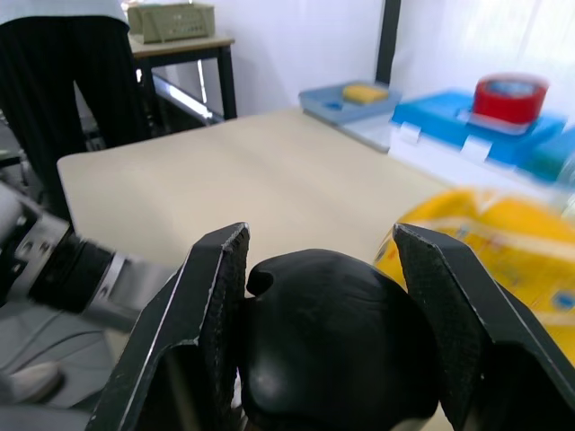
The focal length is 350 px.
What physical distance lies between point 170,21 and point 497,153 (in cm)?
133.9

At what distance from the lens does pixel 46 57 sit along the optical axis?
2.940 feet

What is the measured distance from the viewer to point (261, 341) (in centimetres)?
7.0

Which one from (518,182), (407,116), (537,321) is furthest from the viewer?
(407,116)

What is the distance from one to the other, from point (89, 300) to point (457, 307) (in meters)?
0.276

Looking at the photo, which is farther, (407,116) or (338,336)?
(407,116)

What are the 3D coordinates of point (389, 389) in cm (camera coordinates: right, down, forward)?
(1.9, 3.3, 6.5)

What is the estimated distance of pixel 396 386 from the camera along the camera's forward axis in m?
0.066

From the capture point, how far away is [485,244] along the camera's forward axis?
0.851ft

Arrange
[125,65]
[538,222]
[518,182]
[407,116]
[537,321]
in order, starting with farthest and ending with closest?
1. [125,65]
2. [407,116]
3. [518,182]
4. [538,222]
5. [537,321]

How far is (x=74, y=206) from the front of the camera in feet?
1.823

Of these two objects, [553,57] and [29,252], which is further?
[553,57]

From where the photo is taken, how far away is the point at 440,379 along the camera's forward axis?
0.231ft

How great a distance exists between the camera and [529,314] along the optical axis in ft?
0.198

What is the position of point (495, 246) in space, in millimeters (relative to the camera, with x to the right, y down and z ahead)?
(153, 25, 256)

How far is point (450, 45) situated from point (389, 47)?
181 mm

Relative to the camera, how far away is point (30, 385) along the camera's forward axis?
3.109ft

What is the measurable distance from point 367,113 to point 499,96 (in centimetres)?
31.7

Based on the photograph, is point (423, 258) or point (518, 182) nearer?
point (423, 258)

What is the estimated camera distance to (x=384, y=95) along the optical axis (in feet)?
2.801

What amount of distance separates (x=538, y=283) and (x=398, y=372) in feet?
0.795

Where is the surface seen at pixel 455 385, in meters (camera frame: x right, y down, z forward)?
(0.031, 0.032, 0.065)

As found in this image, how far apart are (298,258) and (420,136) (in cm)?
56.9
